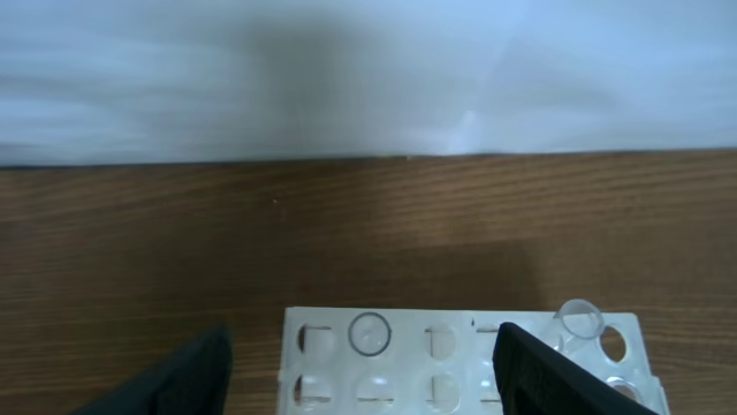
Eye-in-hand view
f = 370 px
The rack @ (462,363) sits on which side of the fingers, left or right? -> right
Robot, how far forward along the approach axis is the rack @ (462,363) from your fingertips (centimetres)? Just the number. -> 5.9
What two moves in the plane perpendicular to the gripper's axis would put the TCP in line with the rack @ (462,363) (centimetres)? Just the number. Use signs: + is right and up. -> 4.7, -7.3
